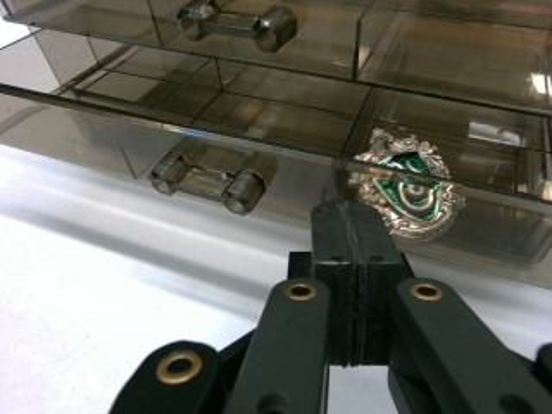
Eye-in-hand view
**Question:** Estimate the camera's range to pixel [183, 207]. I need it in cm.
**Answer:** 18.1 centimetres.

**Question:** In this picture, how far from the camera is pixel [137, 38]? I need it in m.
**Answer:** 0.149 metres.

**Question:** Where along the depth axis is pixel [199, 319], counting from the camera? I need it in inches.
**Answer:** 5.6 inches.

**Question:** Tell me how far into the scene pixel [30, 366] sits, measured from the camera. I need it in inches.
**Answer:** 5.4 inches.

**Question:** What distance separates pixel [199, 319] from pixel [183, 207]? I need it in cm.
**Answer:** 5.9 centimetres.

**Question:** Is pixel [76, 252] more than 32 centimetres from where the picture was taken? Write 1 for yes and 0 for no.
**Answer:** 0

